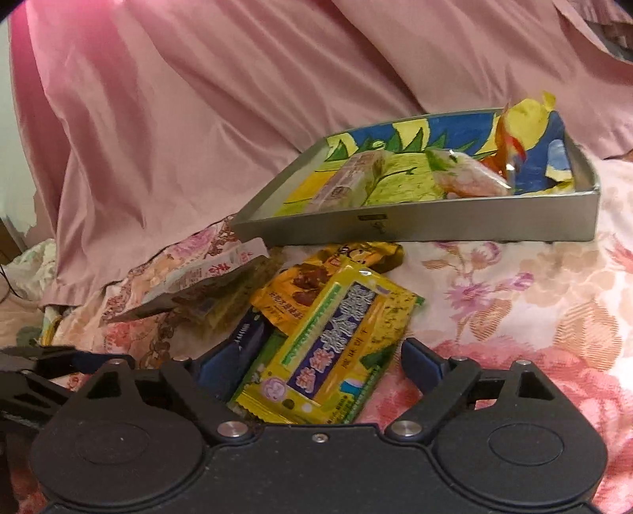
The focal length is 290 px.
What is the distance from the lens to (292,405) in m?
0.133

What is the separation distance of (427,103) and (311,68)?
0.195m

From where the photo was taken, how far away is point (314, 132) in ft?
1.497

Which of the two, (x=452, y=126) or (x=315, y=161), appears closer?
(x=452, y=126)

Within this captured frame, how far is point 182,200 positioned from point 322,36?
39.7 centimetres

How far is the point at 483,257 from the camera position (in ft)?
0.561

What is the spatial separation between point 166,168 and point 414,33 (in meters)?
0.506

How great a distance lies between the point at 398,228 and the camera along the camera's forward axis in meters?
0.209

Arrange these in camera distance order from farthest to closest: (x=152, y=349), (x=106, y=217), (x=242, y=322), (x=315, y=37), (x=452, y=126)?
(x=106, y=217), (x=315, y=37), (x=452, y=126), (x=152, y=349), (x=242, y=322)

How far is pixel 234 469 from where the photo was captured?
0.045 m

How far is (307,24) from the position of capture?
1.160 feet

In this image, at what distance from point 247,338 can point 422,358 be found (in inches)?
4.92

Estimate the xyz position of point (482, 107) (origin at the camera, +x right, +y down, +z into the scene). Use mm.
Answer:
(236, -242, 335)

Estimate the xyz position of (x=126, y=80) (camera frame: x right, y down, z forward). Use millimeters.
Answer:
(-404, -401, 416)

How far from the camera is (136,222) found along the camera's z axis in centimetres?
52.6

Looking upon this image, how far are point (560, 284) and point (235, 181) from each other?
0.497 metres

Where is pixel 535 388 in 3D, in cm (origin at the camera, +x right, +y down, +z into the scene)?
(6.7, 3.6, 6.9)

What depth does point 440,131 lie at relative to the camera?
0.344m

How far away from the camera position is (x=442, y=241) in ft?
0.654

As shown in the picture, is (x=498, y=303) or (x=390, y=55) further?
(x=390, y=55)

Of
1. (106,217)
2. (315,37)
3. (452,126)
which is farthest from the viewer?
(106,217)

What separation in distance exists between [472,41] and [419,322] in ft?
1.365

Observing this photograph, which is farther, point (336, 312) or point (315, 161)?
point (315, 161)
